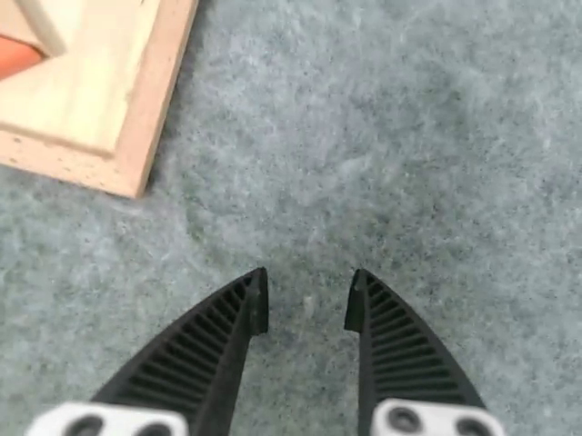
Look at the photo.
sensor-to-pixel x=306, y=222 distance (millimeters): 139
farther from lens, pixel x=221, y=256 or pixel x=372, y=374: pixel x=221, y=256
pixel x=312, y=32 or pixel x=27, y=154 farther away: pixel x=312, y=32
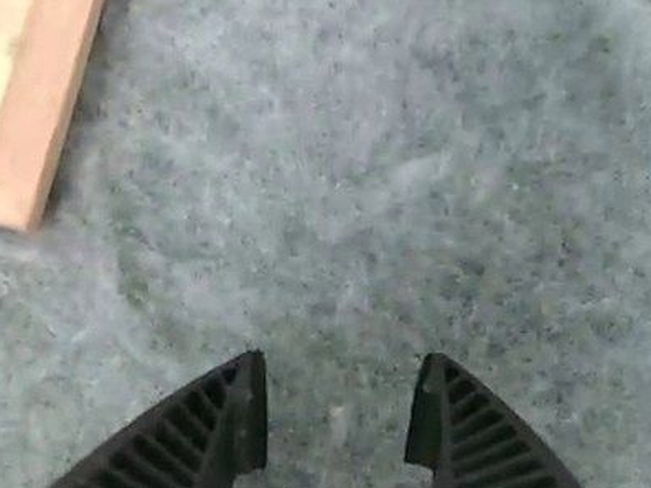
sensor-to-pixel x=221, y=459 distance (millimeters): 104
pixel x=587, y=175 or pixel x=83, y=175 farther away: pixel x=587, y=175
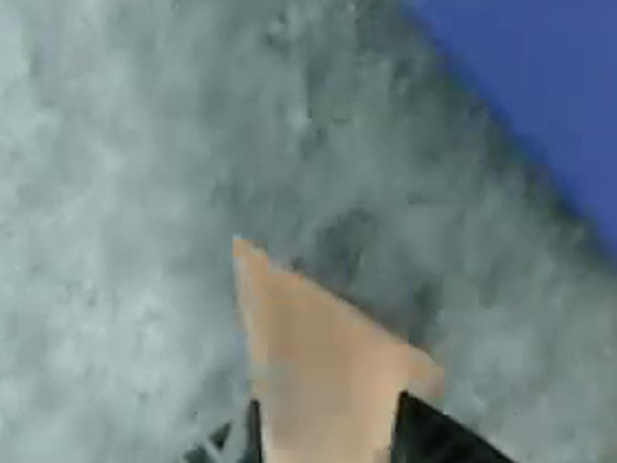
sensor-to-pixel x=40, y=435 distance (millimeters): 142
